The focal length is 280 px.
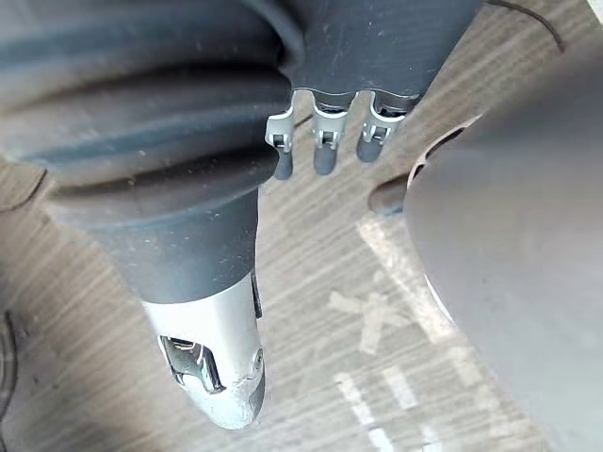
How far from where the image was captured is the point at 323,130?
0.543 ft

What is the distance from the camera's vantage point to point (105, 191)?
0.05 metres

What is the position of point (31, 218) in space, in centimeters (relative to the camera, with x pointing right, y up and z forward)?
(-83.7, 5.8, 91.2)

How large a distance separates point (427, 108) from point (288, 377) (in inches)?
27.29

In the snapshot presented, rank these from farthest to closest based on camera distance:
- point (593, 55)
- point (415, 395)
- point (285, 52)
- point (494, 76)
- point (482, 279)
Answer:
point (415, 395) > point (494, 76) > point (482, 279) > point (593, 55) > point (285, 52)

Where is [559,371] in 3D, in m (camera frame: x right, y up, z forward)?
(0.093, -0.047, 0.098)

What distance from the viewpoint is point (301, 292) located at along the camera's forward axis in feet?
2.26

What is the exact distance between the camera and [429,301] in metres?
0.61

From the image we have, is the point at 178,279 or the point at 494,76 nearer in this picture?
the point at 178,279

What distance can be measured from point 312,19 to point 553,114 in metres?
0.09

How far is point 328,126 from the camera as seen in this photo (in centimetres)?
16.2

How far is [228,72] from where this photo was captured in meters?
0.05

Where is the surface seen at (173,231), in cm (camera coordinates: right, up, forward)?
(-2.3, 0.1, 5.5)

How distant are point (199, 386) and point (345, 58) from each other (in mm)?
100

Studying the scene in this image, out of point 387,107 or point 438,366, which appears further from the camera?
point 438,366

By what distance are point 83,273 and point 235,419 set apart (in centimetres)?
102.1

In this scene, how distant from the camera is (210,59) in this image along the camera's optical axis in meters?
0.05

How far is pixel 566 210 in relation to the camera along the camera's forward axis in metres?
0.08

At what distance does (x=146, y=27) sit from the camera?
39mm

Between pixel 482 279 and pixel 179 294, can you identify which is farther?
pixel 482 279

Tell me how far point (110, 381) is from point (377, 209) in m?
1.04

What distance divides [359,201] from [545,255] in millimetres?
516

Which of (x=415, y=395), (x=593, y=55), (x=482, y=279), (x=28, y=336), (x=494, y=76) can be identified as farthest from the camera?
(x=28, y=336)
